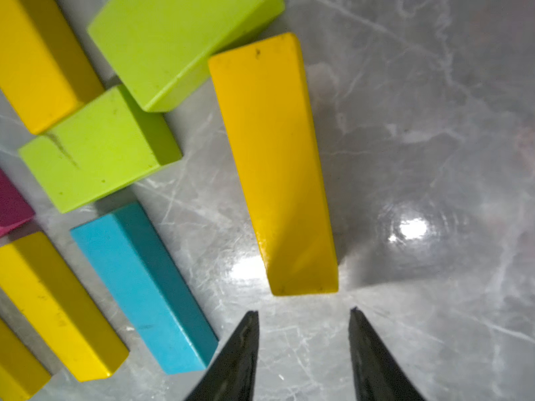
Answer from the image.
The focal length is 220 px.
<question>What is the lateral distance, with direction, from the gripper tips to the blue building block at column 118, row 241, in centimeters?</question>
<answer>8.1 cm left</answer>
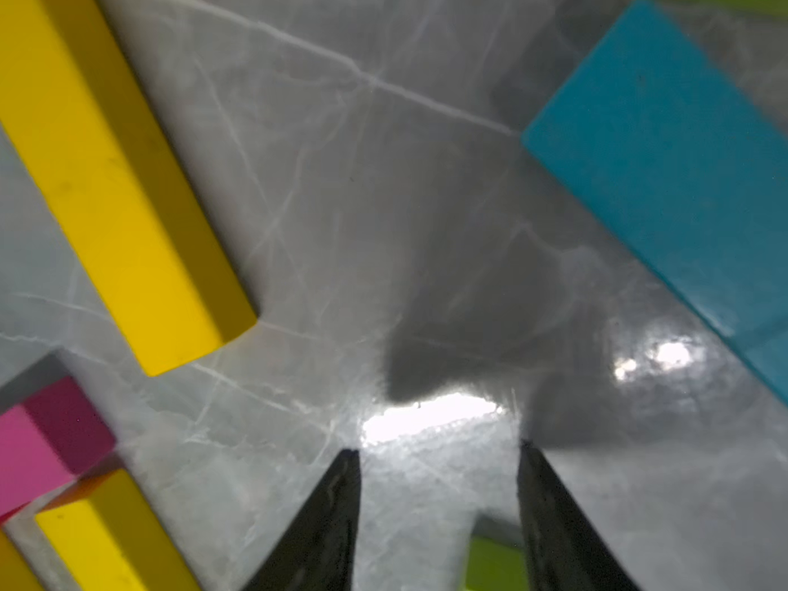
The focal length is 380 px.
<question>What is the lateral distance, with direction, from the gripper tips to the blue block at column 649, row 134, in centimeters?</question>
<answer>4.0 cm right</answer>
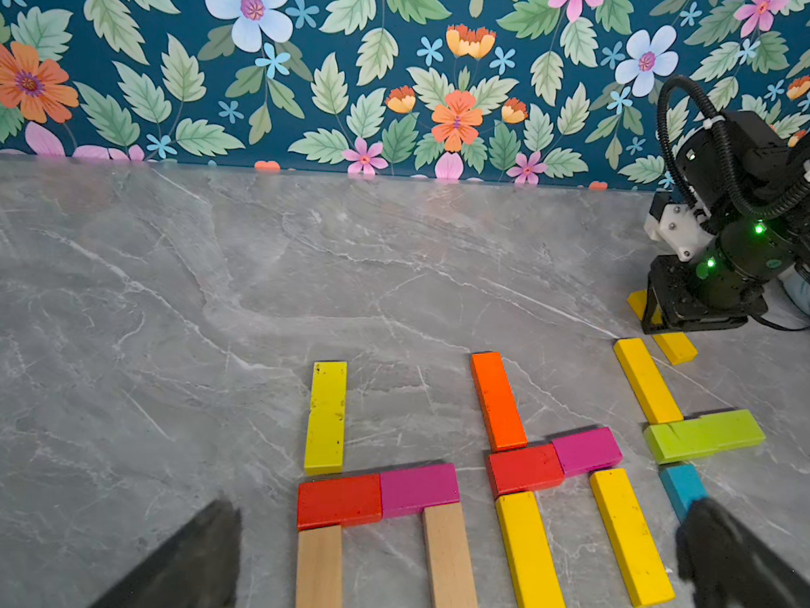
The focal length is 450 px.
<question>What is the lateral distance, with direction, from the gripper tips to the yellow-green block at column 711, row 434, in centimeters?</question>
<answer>23.1 cm right</answer>
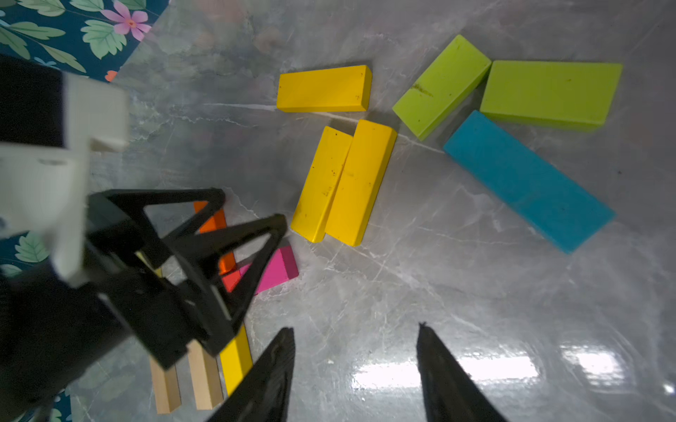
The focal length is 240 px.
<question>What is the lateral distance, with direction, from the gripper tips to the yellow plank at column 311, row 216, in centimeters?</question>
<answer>3.1 cm left</answer>
